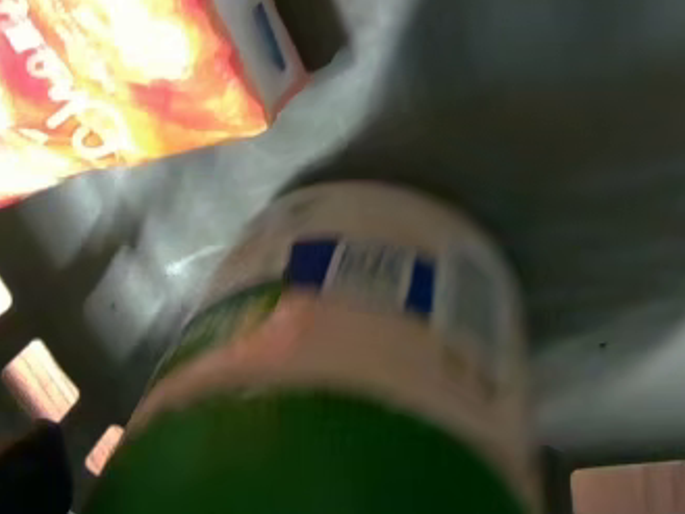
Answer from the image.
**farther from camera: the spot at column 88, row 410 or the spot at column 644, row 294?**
the spot at column 88, row 410

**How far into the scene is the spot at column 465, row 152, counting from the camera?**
13.4 centimetres

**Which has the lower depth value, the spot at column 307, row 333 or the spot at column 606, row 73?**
the spot at column 307, row 333

